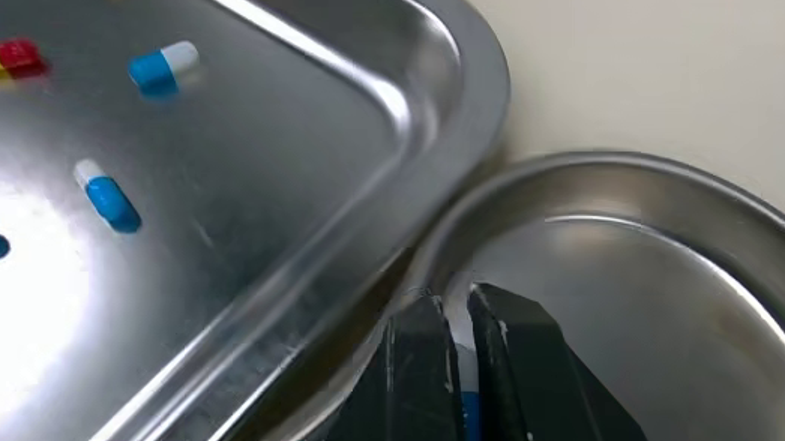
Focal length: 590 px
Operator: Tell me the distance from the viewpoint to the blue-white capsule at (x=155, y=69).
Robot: Maybe 177 mm.
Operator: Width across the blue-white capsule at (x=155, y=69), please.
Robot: Probably around 12 mm.
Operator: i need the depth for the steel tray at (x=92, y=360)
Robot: About 136 mm.
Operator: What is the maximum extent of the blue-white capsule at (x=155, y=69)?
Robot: It comes to about 21 mm.
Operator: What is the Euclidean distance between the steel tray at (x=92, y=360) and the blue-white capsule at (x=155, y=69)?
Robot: Close to 92 mm.
